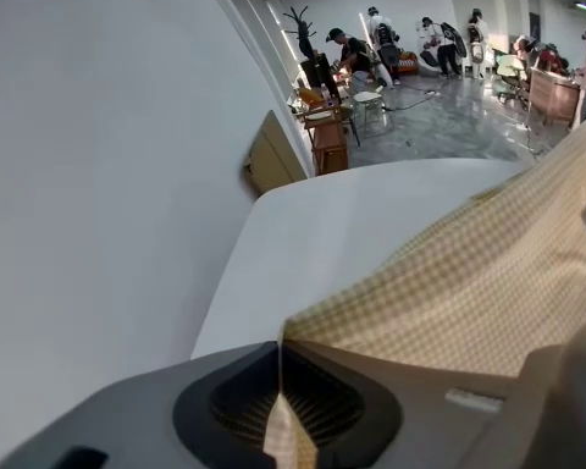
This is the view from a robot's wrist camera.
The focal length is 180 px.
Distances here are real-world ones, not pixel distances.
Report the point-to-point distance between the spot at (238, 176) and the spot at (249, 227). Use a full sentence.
The spot at (249, 227) lies at a distance from the spot at (238, 176) of about 32.8 centimeters.
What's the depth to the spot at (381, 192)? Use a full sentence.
Seen from the camera, the spot at (381, 192) lies at a depth of 25.9 centimeters.
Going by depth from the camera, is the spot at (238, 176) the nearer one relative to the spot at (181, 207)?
No.
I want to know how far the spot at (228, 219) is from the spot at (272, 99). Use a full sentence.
The real-world distance between the spot at (228, 219) and the spot at (272, 99) is approximately 98.6 centimeters.
